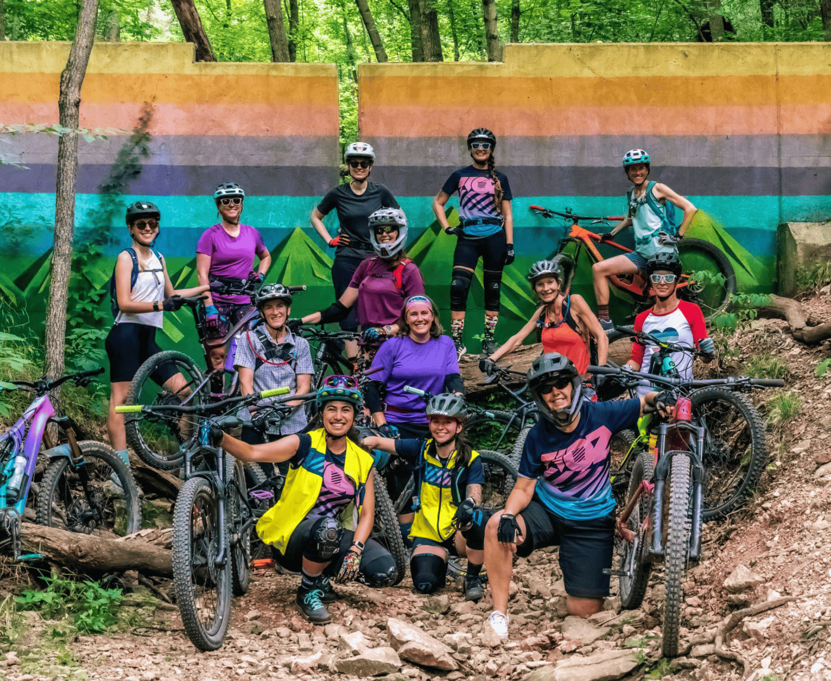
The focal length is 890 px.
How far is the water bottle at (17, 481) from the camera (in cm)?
546.1
